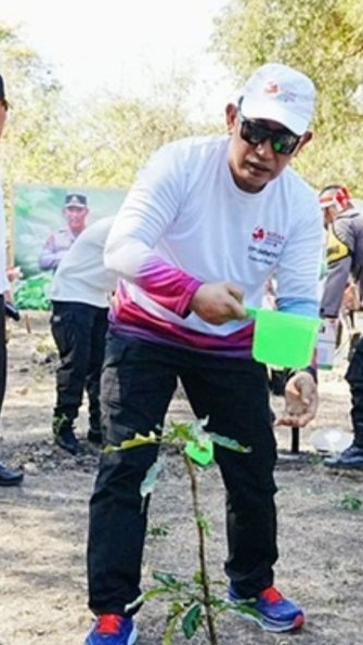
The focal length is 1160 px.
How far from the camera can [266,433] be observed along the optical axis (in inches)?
132

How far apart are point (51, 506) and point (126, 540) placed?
2.05 m

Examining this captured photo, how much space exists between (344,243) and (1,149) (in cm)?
1460

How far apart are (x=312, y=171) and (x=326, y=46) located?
3575 mm

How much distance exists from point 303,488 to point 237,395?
2.69 metres

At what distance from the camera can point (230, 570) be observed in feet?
11.7

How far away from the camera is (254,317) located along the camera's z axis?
9.61 feet

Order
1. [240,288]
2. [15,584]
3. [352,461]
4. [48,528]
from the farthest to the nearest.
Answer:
1. [352,461]
2. [48,528]
3. [15,584]
4. [240,288]

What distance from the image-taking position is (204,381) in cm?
329

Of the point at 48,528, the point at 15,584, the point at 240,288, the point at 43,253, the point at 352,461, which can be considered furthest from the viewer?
the point at 43,253

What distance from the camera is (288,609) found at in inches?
140

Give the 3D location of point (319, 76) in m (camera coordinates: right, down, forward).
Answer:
(2.08, -3.72, 17.65)

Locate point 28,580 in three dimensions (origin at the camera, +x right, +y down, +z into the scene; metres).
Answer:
(-0.54, 0.91, 4.07)

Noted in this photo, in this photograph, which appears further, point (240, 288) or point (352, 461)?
point (352, 461)

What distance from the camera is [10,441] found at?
692 centimetres

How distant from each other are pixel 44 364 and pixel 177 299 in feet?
28.2

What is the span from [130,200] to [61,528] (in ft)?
6.84

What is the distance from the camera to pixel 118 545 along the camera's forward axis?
3.15m

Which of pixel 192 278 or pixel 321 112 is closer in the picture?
pixel 192 278

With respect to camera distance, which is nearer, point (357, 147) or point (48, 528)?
point (48, 528)

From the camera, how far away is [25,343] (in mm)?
13961

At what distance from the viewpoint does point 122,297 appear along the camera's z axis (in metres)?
3.26

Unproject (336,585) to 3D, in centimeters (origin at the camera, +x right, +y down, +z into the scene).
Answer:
(56, 94, 412)
